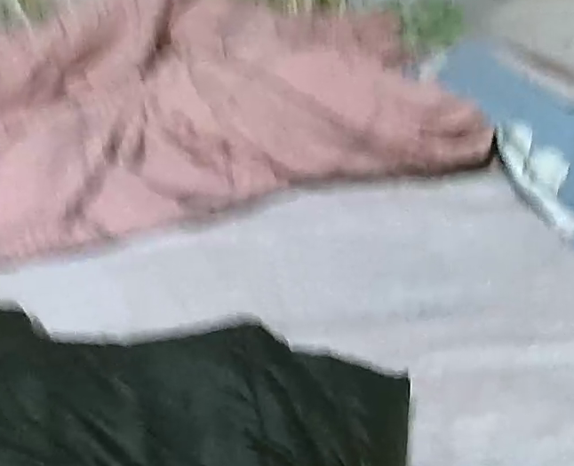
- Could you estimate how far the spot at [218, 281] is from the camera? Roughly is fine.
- Depth: 0.41 m.
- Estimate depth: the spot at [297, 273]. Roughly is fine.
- Close to 0.41 m.
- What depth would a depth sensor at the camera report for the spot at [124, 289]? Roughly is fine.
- Estimated at 0.41 m.
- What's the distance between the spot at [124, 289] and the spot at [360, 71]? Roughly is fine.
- 0.32 m
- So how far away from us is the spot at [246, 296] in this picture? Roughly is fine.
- I'd estimate 0.39 m.
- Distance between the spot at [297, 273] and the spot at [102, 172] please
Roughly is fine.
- approx 0.22 m
